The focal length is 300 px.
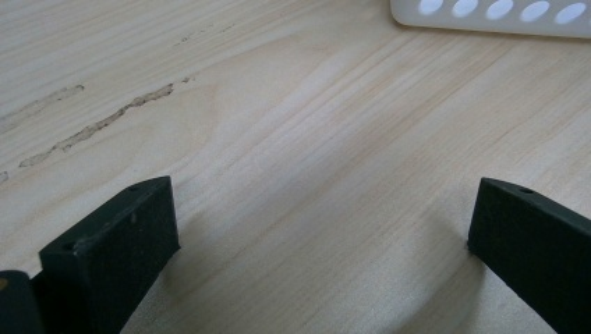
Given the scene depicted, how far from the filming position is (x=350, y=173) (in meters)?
0.110

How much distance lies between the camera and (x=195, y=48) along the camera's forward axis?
13.7cm

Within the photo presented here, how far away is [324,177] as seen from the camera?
109 millimetres

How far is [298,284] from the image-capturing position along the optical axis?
0.305 feet

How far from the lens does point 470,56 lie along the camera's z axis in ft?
0.445

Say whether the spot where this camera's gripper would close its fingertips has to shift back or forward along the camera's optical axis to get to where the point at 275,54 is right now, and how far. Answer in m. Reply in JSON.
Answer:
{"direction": "forward", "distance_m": 0.022}

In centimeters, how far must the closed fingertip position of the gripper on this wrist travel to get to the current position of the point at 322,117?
2.8

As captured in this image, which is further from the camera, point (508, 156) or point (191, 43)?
point (191, 43)

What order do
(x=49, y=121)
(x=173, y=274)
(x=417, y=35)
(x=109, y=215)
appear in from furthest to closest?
(x=417, y=35), (x=49, y=121), (x=173, y=274), (x=109, y=215)

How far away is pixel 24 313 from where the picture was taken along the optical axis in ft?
0.147

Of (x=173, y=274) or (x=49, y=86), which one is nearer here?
(x=173, y=274)

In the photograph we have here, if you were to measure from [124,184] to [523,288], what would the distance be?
0.394 ft

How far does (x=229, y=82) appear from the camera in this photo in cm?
12.8

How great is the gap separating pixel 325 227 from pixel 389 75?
7.3cm

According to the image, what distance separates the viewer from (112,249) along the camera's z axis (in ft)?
0.202

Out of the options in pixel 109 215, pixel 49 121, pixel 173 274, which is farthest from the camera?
pixel 49 121

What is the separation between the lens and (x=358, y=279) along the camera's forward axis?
9.4cm

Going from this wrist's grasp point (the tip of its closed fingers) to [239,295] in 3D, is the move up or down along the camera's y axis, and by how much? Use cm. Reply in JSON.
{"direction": "down", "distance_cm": 3.2}

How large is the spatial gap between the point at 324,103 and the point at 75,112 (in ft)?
0.328

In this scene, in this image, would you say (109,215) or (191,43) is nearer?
(109,215)

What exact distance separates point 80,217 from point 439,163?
0.418 feet

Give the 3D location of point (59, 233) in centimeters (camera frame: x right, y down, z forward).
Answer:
(-7.8, 2.2, 9.9)

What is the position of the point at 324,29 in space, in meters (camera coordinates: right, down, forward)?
(0.013, -0.065, 0.143)

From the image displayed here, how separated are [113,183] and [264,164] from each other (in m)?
0.054

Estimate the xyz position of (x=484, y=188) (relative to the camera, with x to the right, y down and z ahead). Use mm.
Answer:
(49, 5, 77)

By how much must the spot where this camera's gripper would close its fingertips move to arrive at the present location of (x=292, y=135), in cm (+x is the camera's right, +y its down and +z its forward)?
(-1.1, -2.0, 0.3)
